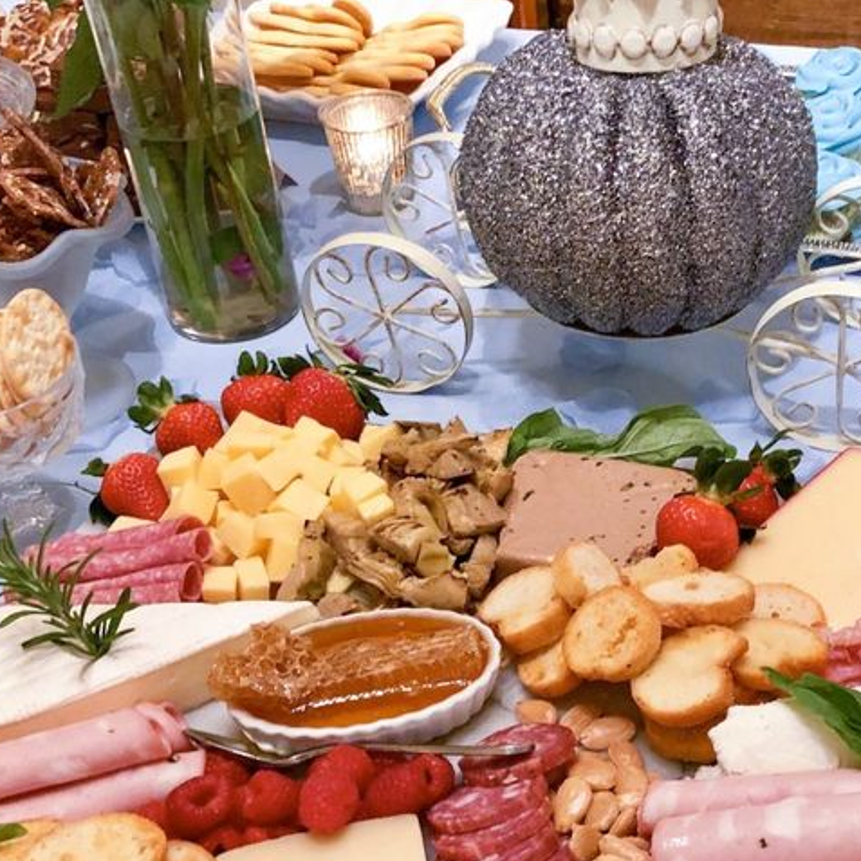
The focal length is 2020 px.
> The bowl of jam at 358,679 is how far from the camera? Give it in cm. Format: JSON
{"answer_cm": 79}
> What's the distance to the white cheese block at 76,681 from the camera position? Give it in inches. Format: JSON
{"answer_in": 31}
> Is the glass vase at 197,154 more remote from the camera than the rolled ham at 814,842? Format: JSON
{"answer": true}
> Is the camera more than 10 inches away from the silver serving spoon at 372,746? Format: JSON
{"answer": true}
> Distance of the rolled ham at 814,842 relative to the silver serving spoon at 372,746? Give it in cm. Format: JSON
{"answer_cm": 18}
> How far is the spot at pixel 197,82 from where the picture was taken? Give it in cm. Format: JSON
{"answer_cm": 95}
